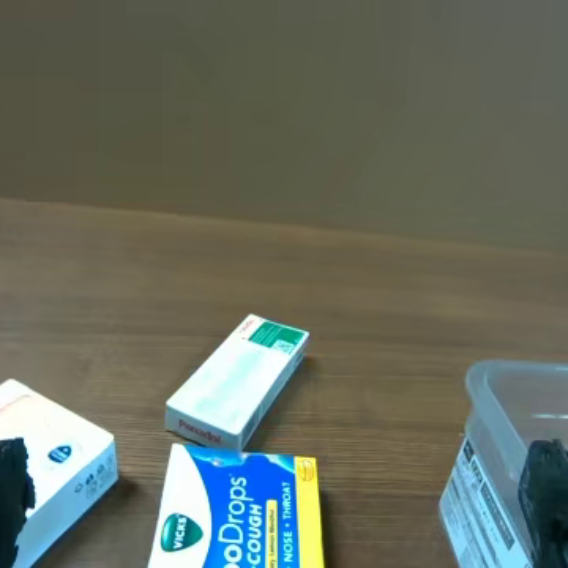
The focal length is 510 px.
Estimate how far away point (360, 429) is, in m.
0.339
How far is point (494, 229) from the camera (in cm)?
64.3
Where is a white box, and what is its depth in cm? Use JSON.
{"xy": [216, 409], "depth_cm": 30.5}
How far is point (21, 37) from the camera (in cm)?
50.2
